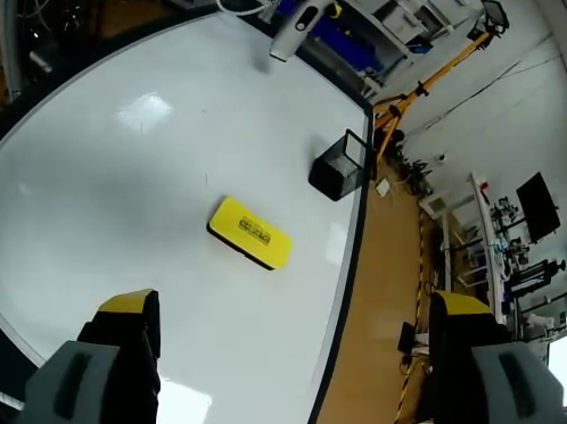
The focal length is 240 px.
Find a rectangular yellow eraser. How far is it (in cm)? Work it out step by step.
Location: (235, 225)
Edges: (216, 211), (287, 258)
Size in pixels = √((287 − 216)² + (258 − 211)²) = 85 px
Actual size ≈ 10.9 cm
Depth = focal length × actual size / size in pixels = 240 × 10.9 / 85 = 30.8 cm
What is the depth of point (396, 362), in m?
1.31
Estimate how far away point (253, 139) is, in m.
0.40
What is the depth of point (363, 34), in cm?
181.4
